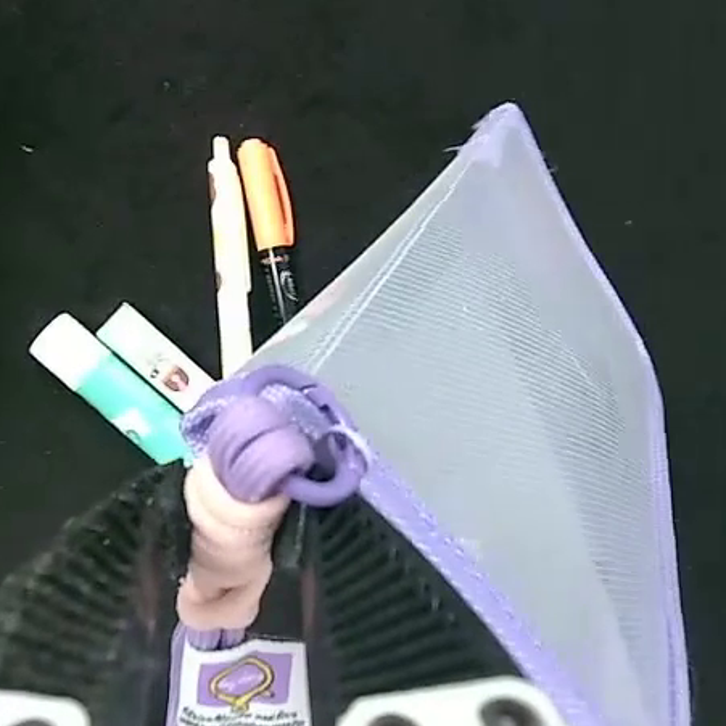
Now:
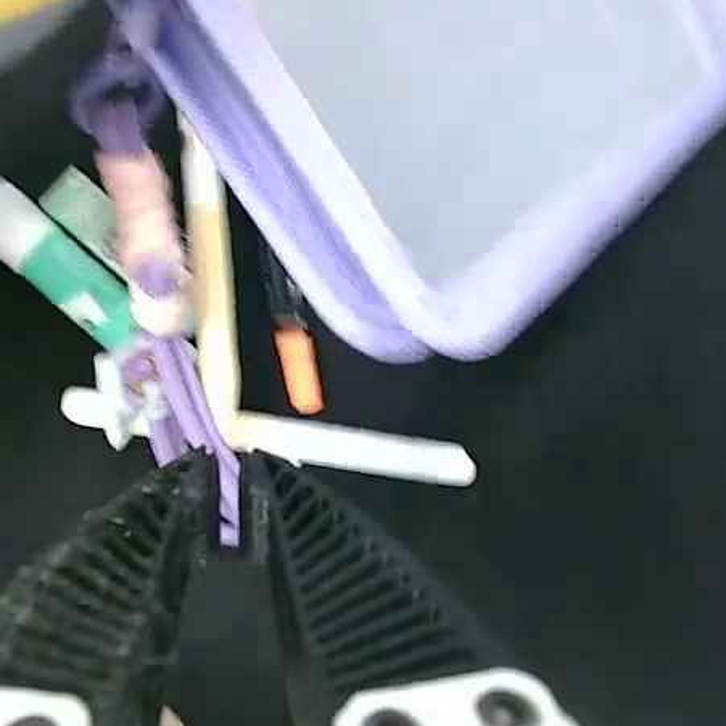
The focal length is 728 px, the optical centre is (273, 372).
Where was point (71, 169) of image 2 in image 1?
[126, 306]
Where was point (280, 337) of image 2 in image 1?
hidden
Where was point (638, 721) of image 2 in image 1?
out of view
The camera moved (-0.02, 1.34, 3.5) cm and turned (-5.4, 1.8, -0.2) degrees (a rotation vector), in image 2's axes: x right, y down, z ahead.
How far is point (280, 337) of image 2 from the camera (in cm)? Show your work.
Same point in image 1: hidden, so can't triangulate
Estimated depth ≈ 25.1 cm
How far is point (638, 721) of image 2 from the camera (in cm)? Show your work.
Same point in image 1: out of view, so can't triangulate
Estimated depth ≈ 28.5 cm
